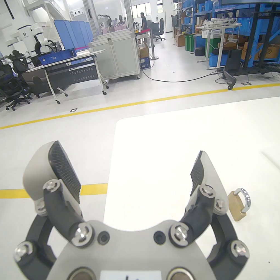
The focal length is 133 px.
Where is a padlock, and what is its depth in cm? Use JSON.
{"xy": [237, 206], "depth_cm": 22.4}
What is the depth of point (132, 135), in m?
0.443
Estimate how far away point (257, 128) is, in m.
0.369
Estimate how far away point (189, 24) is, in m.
4.850
